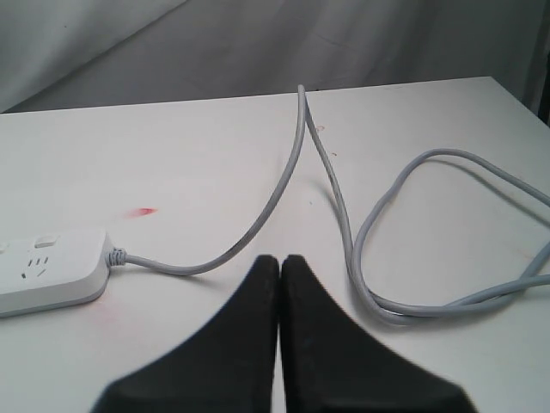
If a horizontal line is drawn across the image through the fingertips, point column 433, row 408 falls below it.
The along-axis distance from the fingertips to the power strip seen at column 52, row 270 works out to 19.7 cm.
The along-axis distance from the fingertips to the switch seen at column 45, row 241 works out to 23.2 cm.
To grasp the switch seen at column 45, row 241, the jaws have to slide left.
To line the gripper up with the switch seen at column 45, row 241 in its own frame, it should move 19.7 cm left and 9.8 cm down.
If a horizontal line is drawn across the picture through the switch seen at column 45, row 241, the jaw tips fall below it.
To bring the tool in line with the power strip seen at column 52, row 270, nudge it left.
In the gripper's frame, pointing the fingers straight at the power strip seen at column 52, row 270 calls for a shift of 17.5 cm left and 10.6 cm down.
